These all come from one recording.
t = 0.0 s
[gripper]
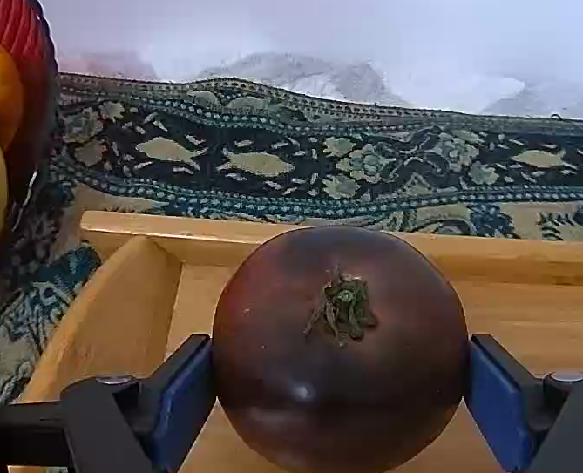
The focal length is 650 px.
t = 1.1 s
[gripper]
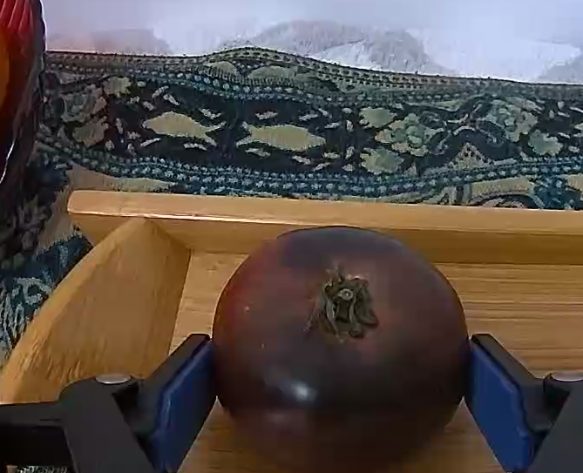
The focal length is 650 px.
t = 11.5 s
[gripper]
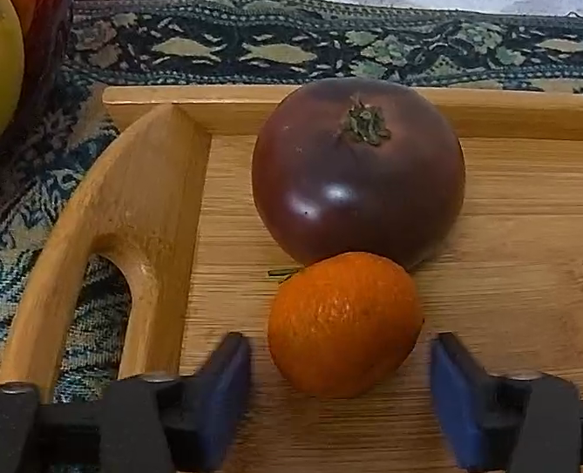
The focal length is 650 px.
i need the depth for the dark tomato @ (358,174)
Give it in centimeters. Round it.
About 18 cm.
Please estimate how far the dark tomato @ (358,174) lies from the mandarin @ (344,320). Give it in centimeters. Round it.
About 5 cm.
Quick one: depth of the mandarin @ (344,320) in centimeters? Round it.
Approximately 15 cm.
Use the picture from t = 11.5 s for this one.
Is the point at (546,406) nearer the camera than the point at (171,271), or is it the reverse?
The point at (546,406) is closer to the camera.
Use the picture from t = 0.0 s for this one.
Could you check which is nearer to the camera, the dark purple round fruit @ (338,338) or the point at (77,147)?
It looks like the dark purple round fruit @ (338,338) is nearer.
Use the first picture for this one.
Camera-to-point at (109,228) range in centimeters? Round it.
26 cm or so.
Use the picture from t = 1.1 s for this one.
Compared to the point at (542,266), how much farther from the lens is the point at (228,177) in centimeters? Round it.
Close to 5 cm.
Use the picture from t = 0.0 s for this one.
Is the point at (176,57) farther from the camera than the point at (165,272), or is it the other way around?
The point at (176,57) is the more distant one.
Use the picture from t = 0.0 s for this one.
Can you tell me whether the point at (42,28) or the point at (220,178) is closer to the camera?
I'd say the point at (42,28).
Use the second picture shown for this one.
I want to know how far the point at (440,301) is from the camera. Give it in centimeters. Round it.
14 cm.
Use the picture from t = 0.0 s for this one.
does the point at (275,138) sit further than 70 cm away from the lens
nope
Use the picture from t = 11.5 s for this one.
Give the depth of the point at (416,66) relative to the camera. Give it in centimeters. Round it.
It's roughly 31 cm from the lens.
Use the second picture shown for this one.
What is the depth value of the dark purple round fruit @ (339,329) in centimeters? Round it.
The dark purple round fruit @ (339,329) sits about 13 cm away.
